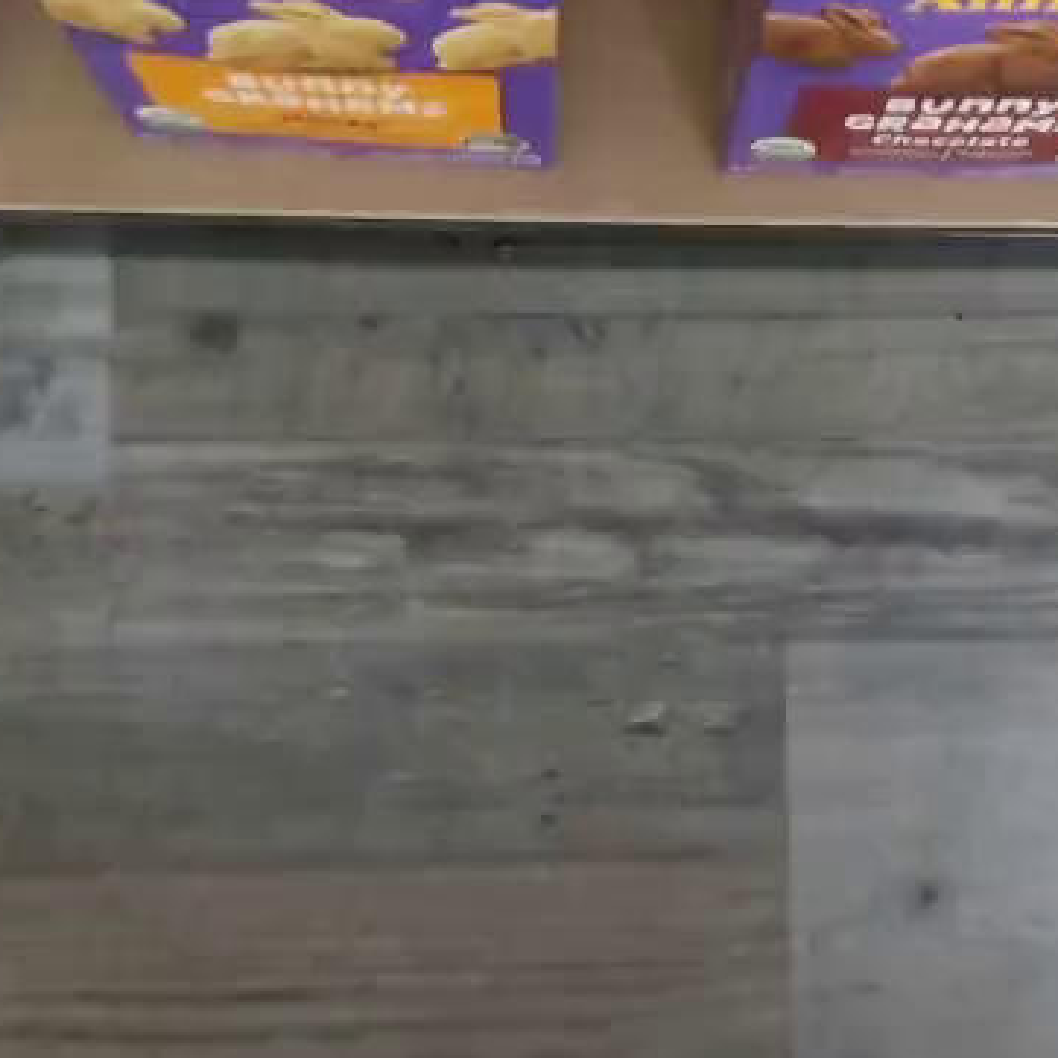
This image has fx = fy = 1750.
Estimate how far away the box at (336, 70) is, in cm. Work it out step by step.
Real size ≈ 13.6 cm
Endpoints: (92, 70), (553, 70)
Apparent size = 553 − 92 = 461 px
Distance from the camera = focal length × real size / apparent size = 1750 × 13.6 / 461 = 51.6 cm
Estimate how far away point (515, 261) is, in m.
0.655
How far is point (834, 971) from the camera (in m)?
0.653
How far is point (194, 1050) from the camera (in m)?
0.640
